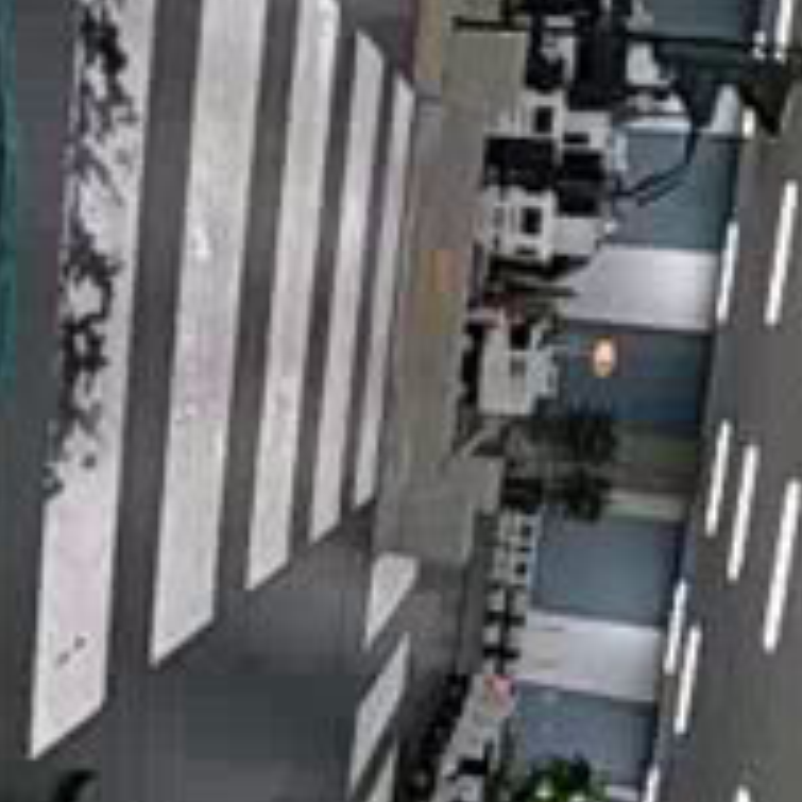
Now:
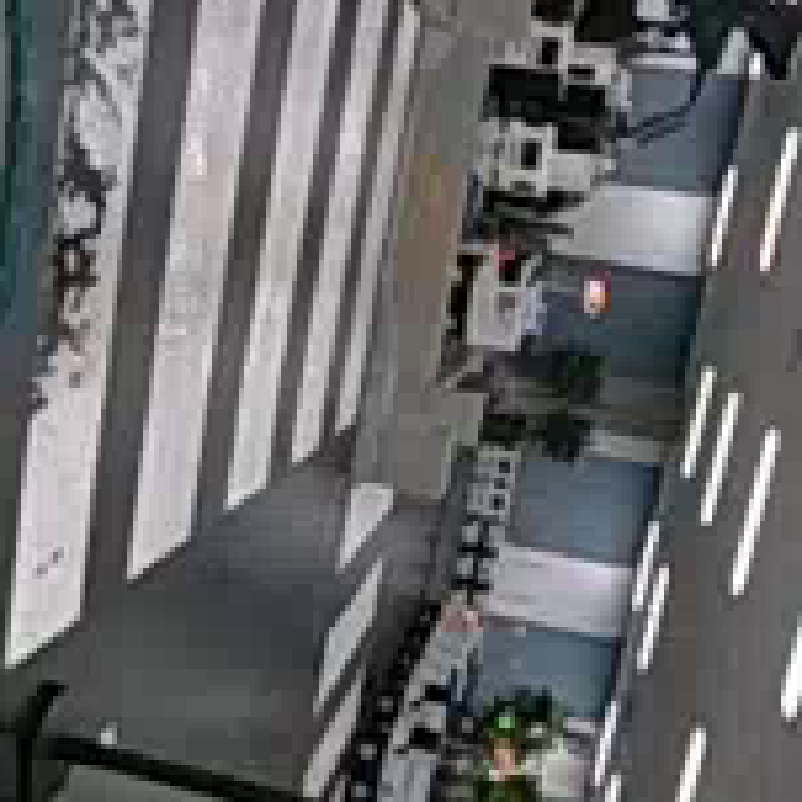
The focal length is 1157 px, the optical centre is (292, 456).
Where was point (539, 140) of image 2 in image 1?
[539, 206]
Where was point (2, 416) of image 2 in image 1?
[17, 504]
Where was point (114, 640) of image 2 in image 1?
[139, 725]
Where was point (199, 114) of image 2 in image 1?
[200, 198]
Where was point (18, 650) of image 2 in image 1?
[43, 740]
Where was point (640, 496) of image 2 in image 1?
[664, 555]
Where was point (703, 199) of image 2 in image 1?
[707, 255]
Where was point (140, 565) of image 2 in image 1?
[163, 650]
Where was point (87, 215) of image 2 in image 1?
[94, 299]
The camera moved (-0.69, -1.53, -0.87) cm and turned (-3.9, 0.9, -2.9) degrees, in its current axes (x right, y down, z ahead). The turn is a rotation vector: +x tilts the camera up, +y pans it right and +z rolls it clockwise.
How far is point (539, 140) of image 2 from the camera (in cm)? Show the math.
Same point in image 1: (539, 206)
Lens distortion: small
With the camera's turn undone = (539, 206) rotated by (3.9, -0.9, 2.9) degrees = (539, 136)
Parallax in y = 136 - 140 = -4 px, too small to triangulate
Estimated depth ~ 872.6 cm
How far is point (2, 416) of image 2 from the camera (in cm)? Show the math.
Same point in image 1: (17, 504)
Lens distortion: small
With the camera's turn undone = (17, 504) rotated by (3.9, -0.9, 2.9) degrees = (-2, 411)
Parallax in y = 411 - 416 = -5 px, too small to triangulate
Estimated depth ~ 245.3 cm
